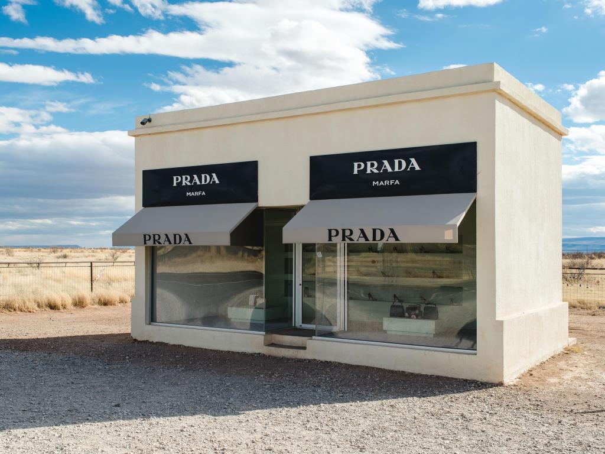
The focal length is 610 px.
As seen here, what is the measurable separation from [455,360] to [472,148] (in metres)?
3.21

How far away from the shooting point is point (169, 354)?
11453mm

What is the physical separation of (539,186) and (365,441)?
6631mm

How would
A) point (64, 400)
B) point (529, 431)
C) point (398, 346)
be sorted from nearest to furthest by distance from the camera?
point (529, 431) → point (64, 400) → point (398, 346)

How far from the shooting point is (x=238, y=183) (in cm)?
1167

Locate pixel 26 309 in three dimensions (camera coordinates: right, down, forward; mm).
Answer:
(-8269, 2467, 18297)

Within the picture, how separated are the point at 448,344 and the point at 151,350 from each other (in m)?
5.74

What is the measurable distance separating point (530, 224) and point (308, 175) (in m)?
3.92

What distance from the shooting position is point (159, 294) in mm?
12867

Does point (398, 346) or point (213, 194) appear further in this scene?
point (213, 194)

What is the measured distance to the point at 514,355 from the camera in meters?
9.27

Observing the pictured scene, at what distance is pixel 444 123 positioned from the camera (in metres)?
9.52

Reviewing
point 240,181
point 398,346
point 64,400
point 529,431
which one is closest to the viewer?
point 529,431

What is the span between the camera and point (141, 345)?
12422 mm

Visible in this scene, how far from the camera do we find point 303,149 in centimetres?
1088

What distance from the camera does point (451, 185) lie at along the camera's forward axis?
9375mm

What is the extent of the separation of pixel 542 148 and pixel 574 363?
3860mm

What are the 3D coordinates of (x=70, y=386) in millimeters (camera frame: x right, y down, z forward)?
(-3355, 2298, 8820)

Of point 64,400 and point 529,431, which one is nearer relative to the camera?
point 529,431

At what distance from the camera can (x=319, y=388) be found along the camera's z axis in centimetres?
866

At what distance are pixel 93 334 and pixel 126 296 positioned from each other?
732 centimetres

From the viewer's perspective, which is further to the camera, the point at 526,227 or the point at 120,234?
the point at 120,234

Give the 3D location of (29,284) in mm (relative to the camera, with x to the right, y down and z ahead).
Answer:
(-9941, 2096, 22234)
